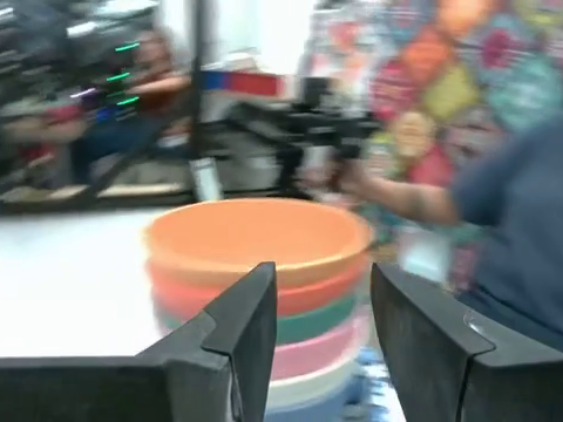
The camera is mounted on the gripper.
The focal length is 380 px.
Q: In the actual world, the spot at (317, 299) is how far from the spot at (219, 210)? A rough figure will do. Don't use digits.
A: six inches
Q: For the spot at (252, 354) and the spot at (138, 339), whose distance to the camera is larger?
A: the spot at (138, 339)
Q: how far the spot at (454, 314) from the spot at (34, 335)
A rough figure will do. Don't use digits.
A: nineteen inches
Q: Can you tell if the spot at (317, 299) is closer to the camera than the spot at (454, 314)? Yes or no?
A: no
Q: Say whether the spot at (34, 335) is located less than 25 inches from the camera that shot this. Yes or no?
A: yes
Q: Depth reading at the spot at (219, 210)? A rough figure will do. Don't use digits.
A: thirteen inches
